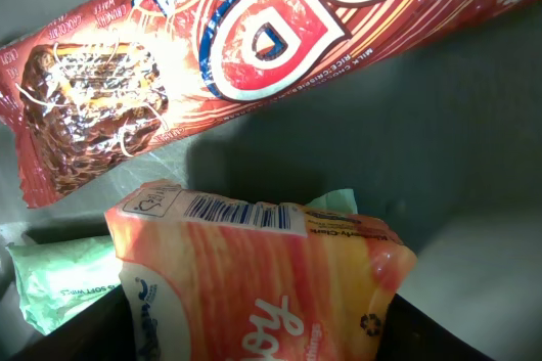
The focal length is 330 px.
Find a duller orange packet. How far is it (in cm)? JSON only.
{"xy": [261, 280], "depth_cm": 7.1}
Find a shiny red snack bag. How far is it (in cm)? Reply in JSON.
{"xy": [156, 63], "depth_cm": 8.6}
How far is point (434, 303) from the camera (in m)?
0.126
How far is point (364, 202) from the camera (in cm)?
11.3
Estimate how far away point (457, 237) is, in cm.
11.5
